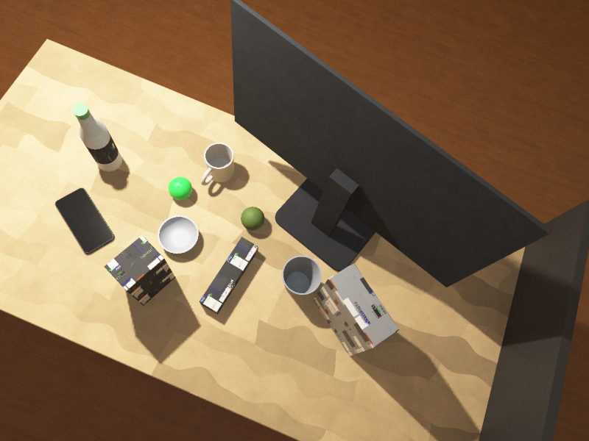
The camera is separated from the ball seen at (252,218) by 113 centimetres.
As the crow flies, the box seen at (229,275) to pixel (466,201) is 56 centimetres.
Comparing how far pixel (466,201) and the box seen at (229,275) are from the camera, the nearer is pixel (466,201).
